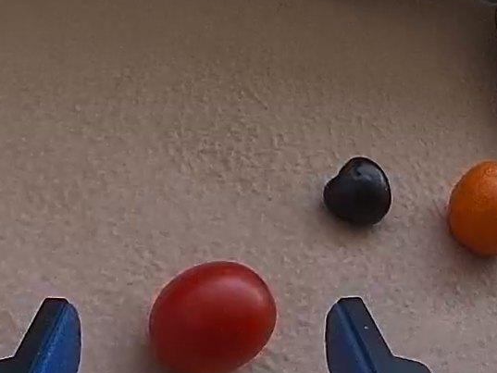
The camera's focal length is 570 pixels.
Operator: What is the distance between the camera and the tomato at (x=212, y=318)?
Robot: It's 5.3 in away.
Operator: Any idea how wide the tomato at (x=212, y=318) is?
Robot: About 1.3 in, judging by the image.
